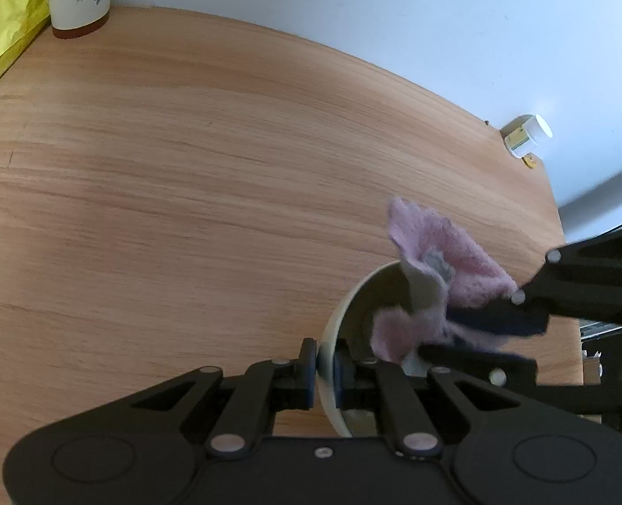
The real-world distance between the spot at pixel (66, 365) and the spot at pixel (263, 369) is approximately 13.7 centimeters.
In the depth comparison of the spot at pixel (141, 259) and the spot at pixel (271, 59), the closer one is the spot at pixel (141, 259).
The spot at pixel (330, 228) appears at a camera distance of 23.8 centimeters.
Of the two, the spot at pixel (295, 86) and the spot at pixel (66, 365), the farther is the spot at pixel (295, 86).
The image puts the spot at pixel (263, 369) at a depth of 9.4 centimeters.
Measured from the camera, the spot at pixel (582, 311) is 10.7 centimeters away.
